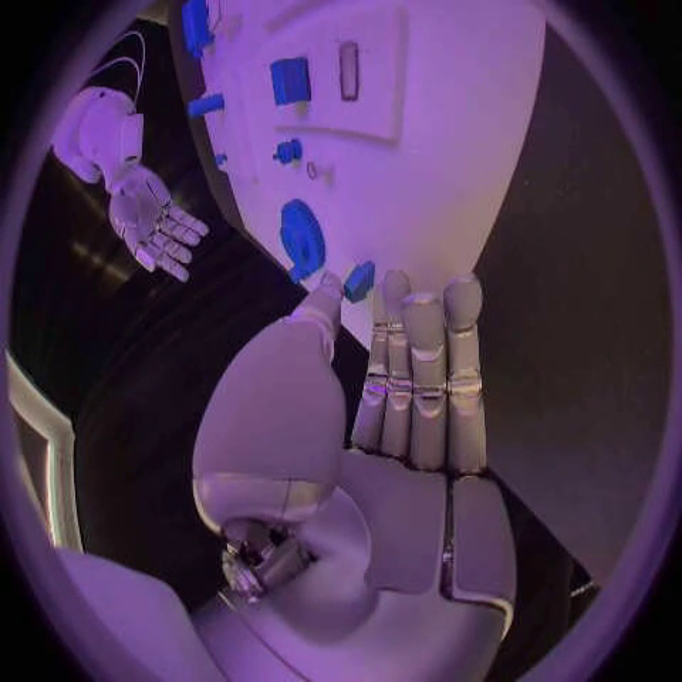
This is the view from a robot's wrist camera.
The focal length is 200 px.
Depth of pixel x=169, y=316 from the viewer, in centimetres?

Approx. 72.6cm.

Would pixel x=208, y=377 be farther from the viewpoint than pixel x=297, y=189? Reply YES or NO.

YES.

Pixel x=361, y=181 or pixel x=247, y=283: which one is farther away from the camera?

Pixel x=247, y=283.

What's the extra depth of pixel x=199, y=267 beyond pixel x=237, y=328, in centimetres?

Approx. 19.4cm.

